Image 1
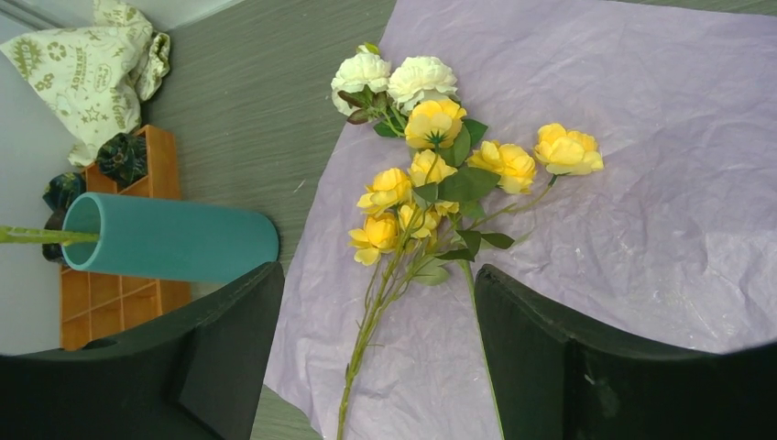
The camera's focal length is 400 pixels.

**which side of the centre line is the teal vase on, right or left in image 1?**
left

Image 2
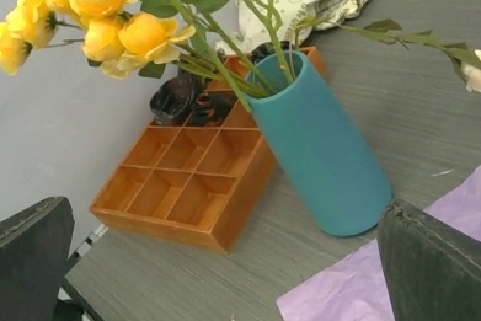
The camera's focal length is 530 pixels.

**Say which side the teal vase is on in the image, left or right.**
right

